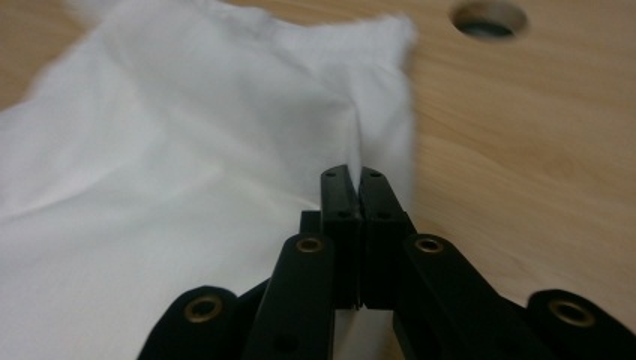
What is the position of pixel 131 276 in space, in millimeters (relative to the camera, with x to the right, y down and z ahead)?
(-79, 41, 137)

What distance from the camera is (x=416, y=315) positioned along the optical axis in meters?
0.068

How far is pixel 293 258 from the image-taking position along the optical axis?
0.222 ft

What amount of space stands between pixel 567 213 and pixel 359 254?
4.73 inches

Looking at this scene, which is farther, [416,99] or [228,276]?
[416,99]

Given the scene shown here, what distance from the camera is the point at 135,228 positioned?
0.154m

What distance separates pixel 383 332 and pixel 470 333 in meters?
0.055

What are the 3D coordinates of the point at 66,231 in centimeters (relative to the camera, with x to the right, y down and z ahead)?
(-12.2, 2.5, 15.8)

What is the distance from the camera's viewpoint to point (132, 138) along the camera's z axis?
18.5 centimetres

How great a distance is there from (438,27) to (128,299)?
0.240 m

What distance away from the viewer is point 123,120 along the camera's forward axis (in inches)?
7.55

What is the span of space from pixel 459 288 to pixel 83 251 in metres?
0.163

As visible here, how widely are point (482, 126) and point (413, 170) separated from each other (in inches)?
1.91

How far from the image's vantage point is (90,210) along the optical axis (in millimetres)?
163

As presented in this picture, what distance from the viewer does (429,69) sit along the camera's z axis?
20.3cm

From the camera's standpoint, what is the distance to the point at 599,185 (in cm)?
15.2

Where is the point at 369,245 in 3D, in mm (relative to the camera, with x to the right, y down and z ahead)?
(13, 16, 80)

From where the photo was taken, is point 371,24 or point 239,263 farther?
point 371,24

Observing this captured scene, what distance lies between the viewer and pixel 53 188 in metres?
0.174

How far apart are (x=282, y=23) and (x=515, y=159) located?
17.4 cm

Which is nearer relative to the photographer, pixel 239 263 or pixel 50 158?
pixel 239 263
